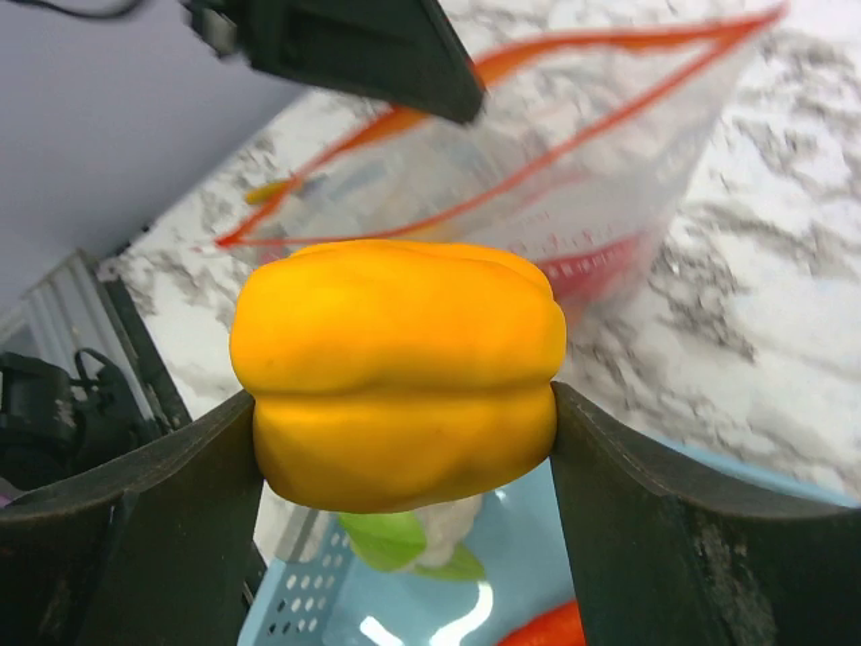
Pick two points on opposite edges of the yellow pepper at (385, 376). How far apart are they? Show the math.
Real span: about 7.4 cm
Opposite edges: (237, 376), (553, 376)
Span in pixels = 553 - 237 = 316 px
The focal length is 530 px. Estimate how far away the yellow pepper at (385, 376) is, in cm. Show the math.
Distance from the camera = focal length * real span / span in pixels = 530 * 7.4 / 316 = 12.4 cm
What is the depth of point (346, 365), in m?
0.112
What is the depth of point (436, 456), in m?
0.119
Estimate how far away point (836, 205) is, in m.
0.394
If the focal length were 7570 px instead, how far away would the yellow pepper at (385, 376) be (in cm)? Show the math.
Distance from the camera = focal length * real span / span in pixels = 7570 * 7.4 / 316 = 177.3 cm
